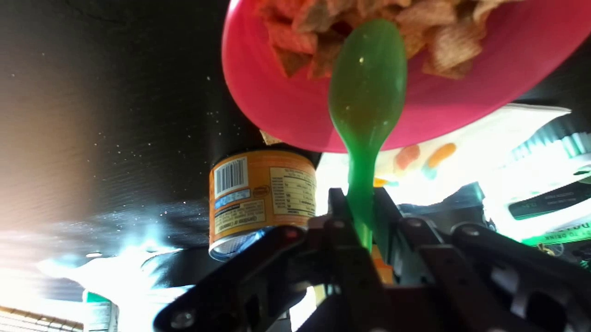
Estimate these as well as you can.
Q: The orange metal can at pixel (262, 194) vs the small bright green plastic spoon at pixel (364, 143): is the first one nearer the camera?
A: no
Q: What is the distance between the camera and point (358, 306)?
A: 3.0 in
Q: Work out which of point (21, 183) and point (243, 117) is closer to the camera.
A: point (243, 117)
